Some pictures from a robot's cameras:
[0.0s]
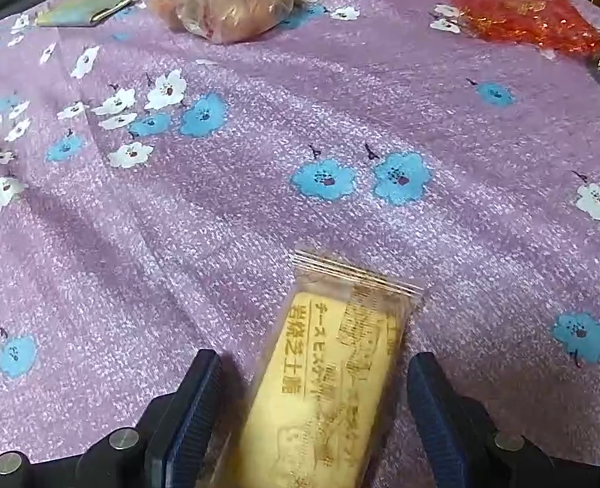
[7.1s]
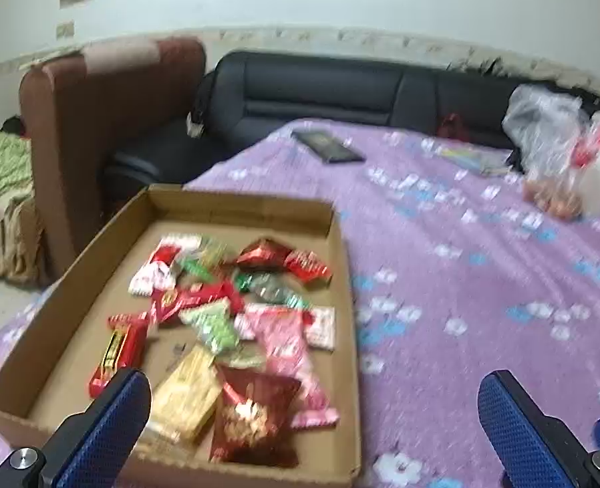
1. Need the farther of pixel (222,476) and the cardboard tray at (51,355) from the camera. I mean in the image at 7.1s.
the cardboard tray at (51,355)
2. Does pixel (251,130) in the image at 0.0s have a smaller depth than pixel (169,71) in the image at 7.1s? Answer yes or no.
yes
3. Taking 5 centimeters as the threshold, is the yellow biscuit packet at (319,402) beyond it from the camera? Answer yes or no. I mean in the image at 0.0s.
yes
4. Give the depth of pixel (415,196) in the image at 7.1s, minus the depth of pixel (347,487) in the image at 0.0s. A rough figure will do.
45 centimeters
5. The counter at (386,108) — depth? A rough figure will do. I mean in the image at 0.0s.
19 centimeters
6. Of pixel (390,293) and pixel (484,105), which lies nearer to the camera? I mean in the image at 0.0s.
pixel (390,293)
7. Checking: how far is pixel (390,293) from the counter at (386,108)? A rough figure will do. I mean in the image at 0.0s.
10 centimeters
